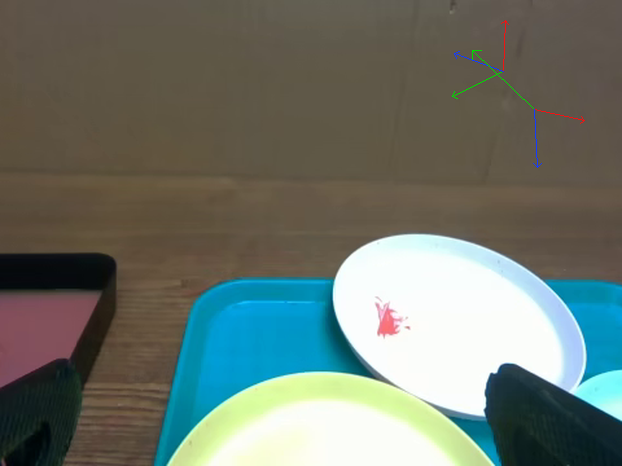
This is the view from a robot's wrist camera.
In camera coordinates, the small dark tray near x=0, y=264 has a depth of 356 mm.
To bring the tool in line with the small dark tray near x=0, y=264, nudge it left.
